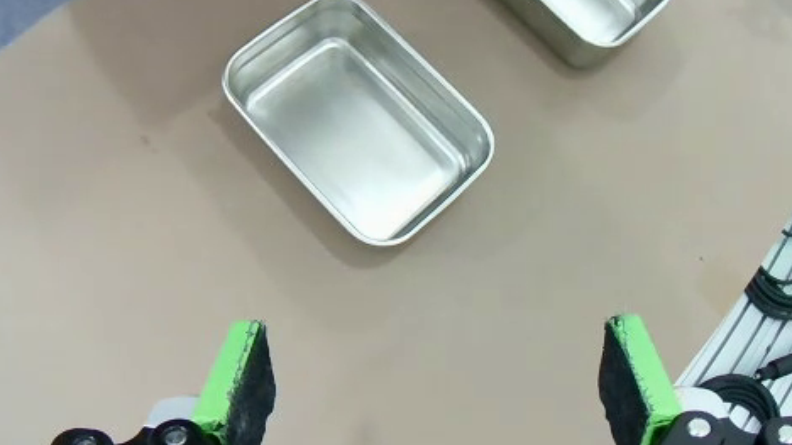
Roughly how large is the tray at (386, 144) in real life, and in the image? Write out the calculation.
Actual size ≈ 19.0 cm
Edge pixels: (276, 24), (444, 207)
Apparent size = √((444 - 276)² + (207 - 24)²) = 248 px
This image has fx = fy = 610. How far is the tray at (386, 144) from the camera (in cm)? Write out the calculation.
Depth = focal length × actual size / apparent size = 610 × 19.0 / 248 = 46.7 cm
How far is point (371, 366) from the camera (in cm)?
41.9
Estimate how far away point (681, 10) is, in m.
0.575
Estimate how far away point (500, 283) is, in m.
0.453
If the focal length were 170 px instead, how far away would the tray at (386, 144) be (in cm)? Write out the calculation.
Depth = focal length × actual size / apparent size = 170 × 19.0 / 248 = 13.0 cm
